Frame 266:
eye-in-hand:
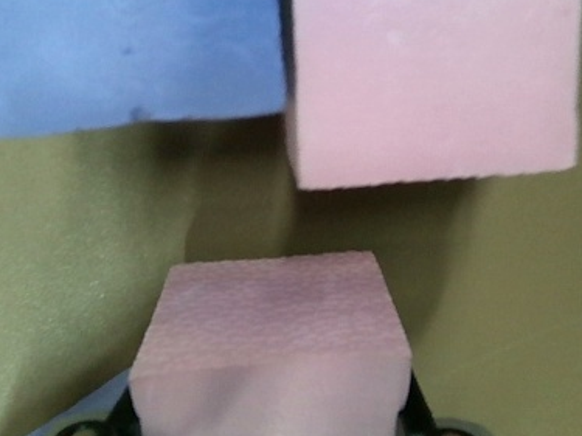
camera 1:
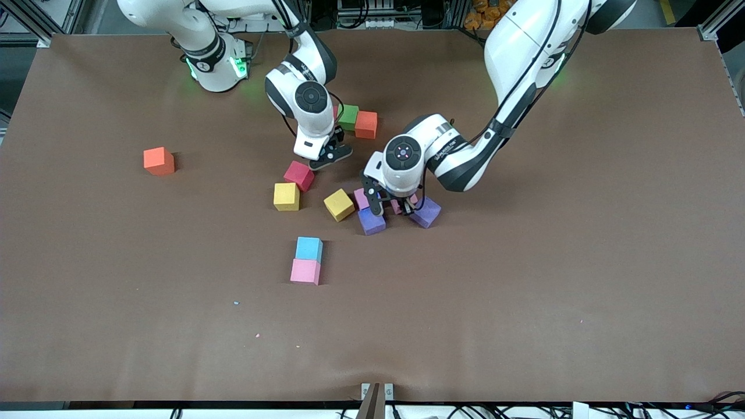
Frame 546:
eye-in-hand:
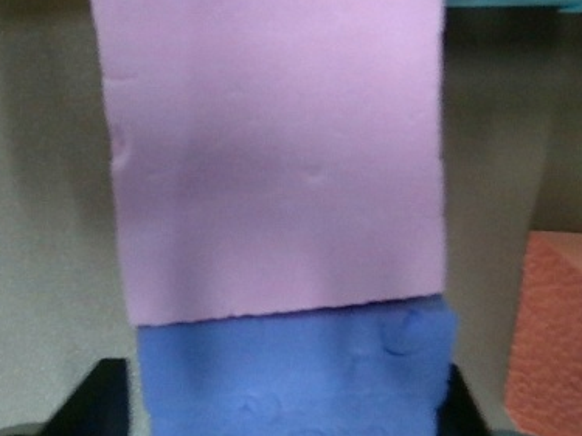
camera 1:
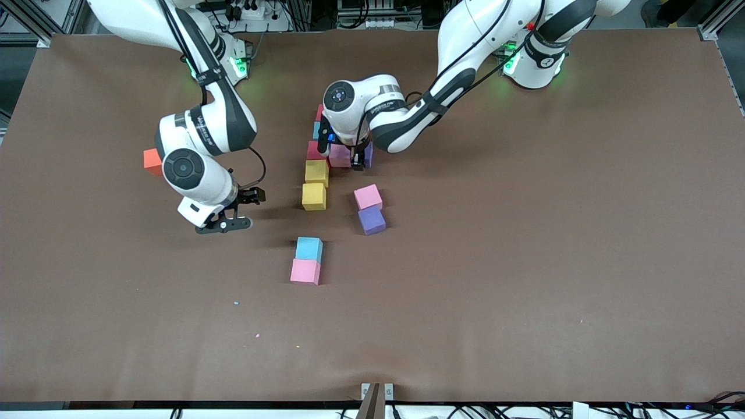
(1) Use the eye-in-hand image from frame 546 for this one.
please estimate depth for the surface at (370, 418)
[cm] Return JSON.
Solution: {"answer_cm": 12.1}
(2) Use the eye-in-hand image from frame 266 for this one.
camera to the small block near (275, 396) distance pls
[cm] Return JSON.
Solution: {"answer_cm": 12.7}
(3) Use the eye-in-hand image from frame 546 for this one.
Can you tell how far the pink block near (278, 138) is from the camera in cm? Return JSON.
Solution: {"answer_cm": 10.3}
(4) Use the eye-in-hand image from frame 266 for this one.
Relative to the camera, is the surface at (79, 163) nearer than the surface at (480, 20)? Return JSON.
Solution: {"answer": false}
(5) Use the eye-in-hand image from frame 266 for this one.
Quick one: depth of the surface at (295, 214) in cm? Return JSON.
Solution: {"answer_cm": 18.6}
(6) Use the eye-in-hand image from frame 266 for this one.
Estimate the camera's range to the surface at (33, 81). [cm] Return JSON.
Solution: {"answer_cm": 11.5}
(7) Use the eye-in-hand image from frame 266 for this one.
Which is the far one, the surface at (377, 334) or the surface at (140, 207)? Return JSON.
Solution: {"answer": "surface at (140, 207)"}
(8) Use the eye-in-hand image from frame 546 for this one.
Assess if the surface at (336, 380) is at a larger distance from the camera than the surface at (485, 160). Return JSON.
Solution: {"answer": false}
